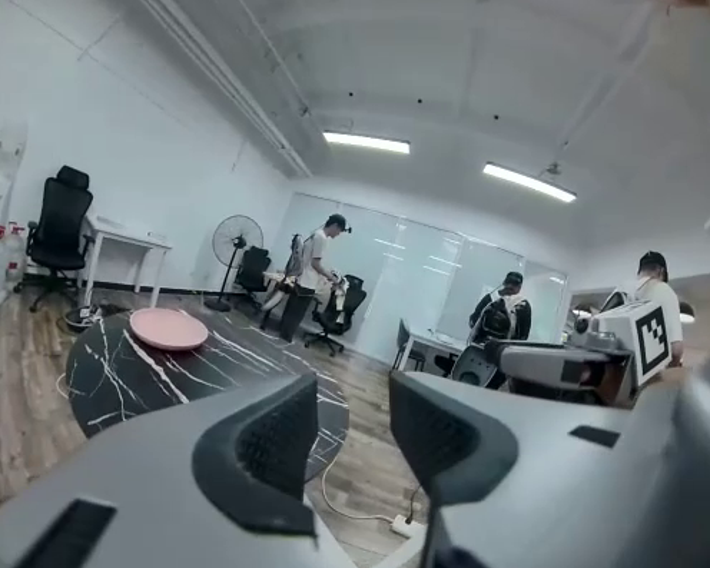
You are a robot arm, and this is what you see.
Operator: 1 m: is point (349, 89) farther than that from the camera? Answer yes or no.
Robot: yes
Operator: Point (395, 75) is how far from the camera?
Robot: 203.1 cm
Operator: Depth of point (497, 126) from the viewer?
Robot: 219.3 cm
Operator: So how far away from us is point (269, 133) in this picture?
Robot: 261.5 cm
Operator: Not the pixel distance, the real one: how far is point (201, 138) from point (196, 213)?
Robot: 103.1 cm
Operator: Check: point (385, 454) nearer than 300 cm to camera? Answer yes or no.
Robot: yes
